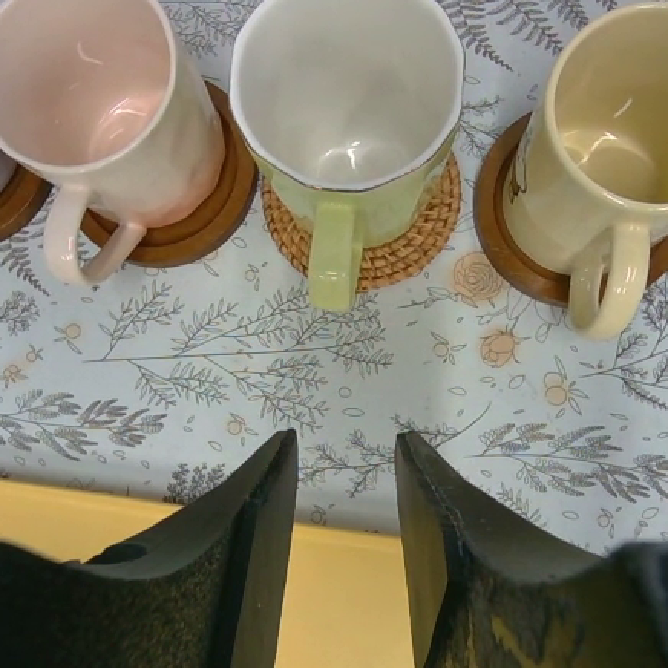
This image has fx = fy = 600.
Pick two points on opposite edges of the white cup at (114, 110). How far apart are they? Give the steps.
Real span ≈ 8.4 cm
Edges: (14, 158), (196, 72)
Apparent span = sqrt((196 - 14)^2 + (158 - 72)^2) = 201 px
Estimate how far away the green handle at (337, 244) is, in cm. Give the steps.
Real span ≈ 4.0 cm
Edges: (328, 310), (343, 202)
Apparent span = sqrt((343 - 328)^2 + (310 - 202)^2) = 109 px
Depth = focal length * real span / apparent span = 600 * 4.0 / 109 = 22.0 cm
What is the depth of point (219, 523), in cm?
8.8
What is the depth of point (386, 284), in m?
0.317
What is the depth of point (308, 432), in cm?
31.8
